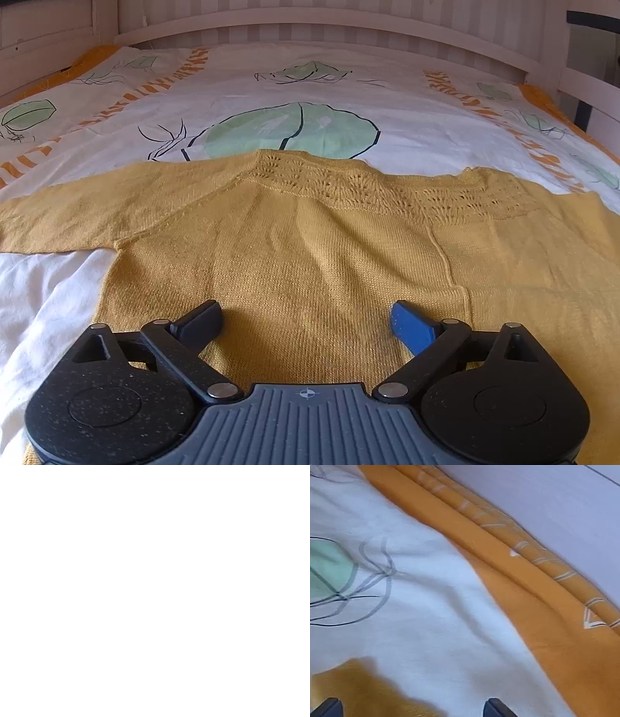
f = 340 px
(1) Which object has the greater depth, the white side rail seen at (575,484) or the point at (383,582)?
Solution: The white side rail seen at (575,484) is the farther one.
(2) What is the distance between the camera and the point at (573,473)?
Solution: The point at (573,473) sits about 0.429 m away.
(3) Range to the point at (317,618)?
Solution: 0.265 m from the camera.
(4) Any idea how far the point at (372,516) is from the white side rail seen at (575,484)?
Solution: The distance is about 0.264 m.
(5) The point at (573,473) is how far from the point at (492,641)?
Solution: approx 0.274 m
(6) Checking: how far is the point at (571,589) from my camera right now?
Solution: 0.362 m from the camera.
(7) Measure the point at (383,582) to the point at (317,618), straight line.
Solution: I get 0.076 m.
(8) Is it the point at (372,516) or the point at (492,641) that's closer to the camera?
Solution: It looks like the point at (492,641) is nearer.
